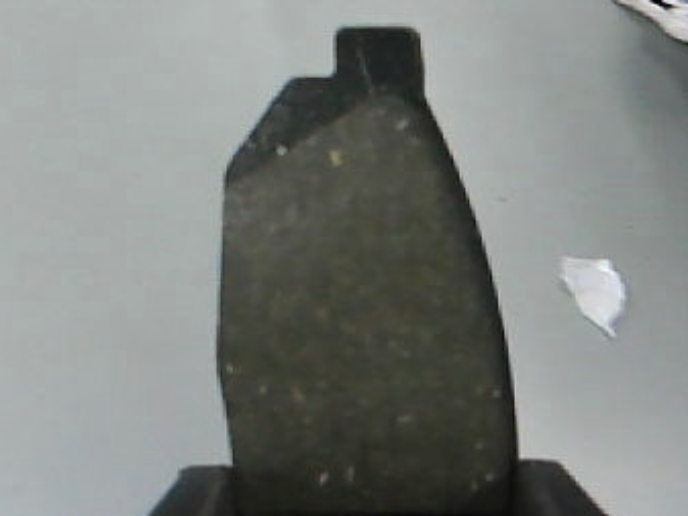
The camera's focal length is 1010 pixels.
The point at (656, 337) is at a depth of 132.2 cm.
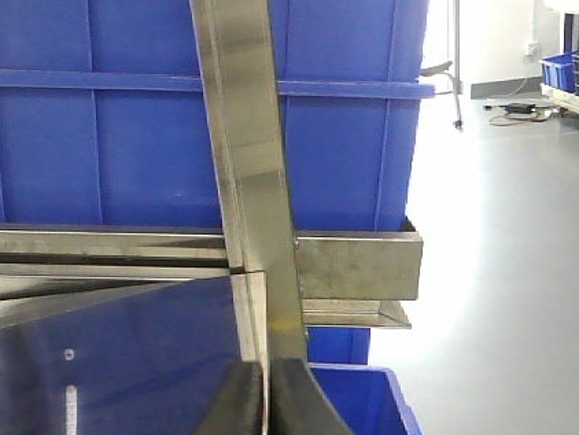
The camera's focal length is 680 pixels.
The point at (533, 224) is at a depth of 297.0 cm.
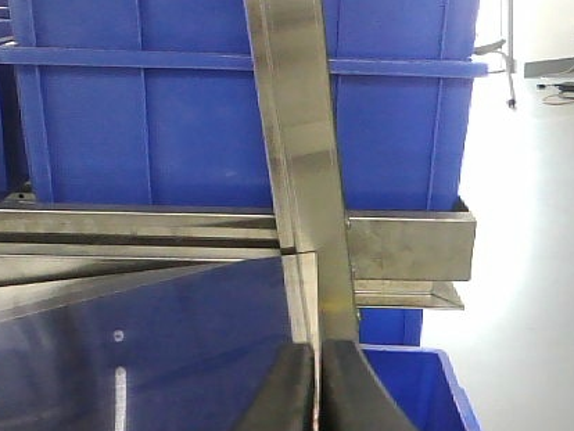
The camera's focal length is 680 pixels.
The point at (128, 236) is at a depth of 69.4 cm.
